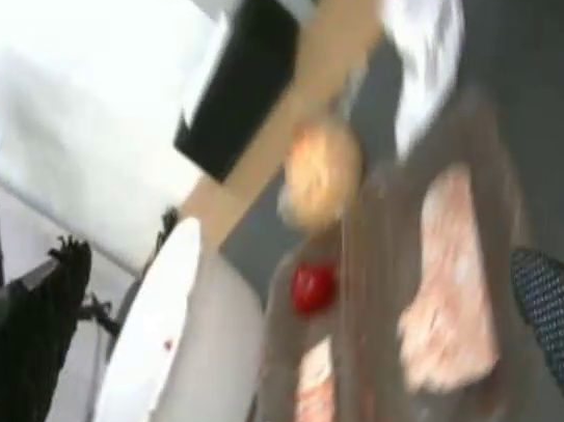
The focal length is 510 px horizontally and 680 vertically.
- Camera-wise, point 517,50 or point 268,86, which is closer? Answer in a sentence.
- Between point 268,86 and point 517,50, the nearer to the camera turns out to be point 517,50.
- Camera-wise, point 24,290 or point 247,94, which is closer? Answer in a sentence.
- Between point 247,94 and point 24,290, the nearer to the camera turns out to be point 24,290.
- Camera-wise, point 238,145 or the white bowl at pixel 178,385, which is closer? Answer in a sentence.
- Between the white bowl at pixel 178,385 and point 238,145, the nearer to the camera turns out to be the white bowl at pixel 178,385.
- Camera-wise, point 365,359 or point 424,44, which is closer? Answer in a sentence.
- Between point 424,44 and point 365,359, the nearer to the camera turns out to be point 365,359.
- Please give distance of point 247,94 from the white bowl at pixel 178,385. Use inches. Roughly is fine. Answer in a sentence.
- Point 247,94 and the white bowl at pixel 178,385 sit about 17 inches from each other.
